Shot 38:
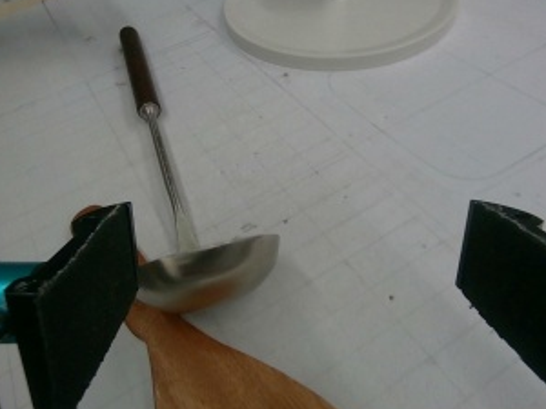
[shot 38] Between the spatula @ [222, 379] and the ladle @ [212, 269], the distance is 2 in.
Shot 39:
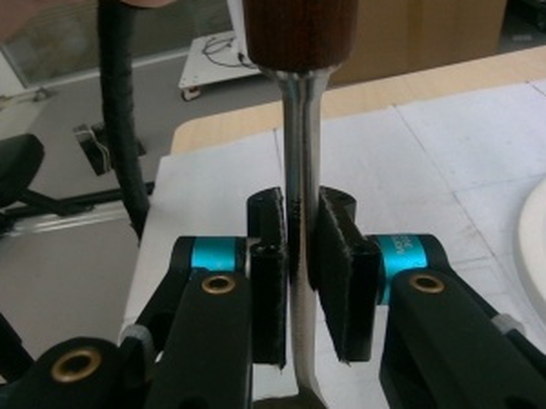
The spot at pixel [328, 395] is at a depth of 8 in.
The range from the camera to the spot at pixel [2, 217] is 56 in.
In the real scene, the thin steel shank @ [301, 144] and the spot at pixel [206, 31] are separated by 107 in, point to point.
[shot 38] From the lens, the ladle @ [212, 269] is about 6 in away.
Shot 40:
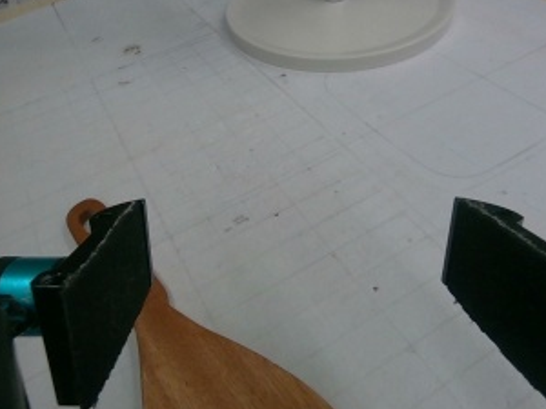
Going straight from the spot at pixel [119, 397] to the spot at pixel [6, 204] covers 6 in.
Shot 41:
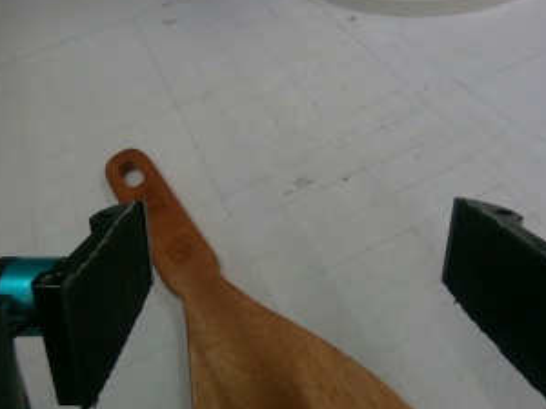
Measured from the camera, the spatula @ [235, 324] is 6 in away.
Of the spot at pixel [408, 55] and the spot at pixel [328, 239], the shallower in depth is the spot at pixel [328, 239].
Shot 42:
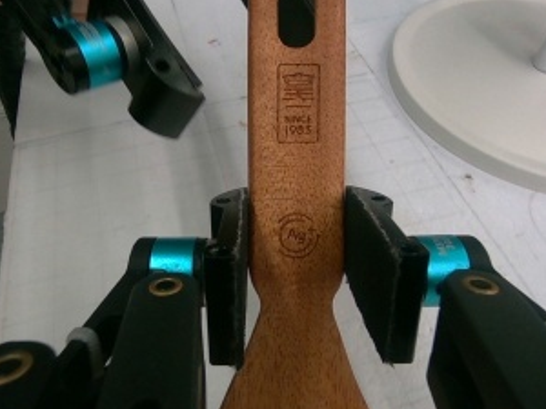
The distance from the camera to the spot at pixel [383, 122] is 10 in.
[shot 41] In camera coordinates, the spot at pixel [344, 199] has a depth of 7 in.
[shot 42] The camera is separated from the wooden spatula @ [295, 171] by 4 in.
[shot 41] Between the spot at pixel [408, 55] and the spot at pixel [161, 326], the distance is 8 in.
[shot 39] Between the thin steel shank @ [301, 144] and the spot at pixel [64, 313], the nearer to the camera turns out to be the thin steel shank @ [301, 144].
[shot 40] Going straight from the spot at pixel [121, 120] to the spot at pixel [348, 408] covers 10 in.
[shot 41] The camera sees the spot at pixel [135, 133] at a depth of 9 in.
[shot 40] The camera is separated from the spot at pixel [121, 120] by 12 in.
